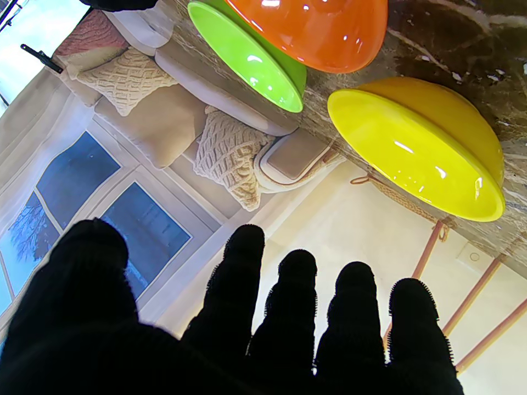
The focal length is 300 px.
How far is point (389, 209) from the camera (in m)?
0.536
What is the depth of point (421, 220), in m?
0.520
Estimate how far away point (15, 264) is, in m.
0.713
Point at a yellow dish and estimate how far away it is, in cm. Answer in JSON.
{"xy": [388, 127], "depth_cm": 25.7}
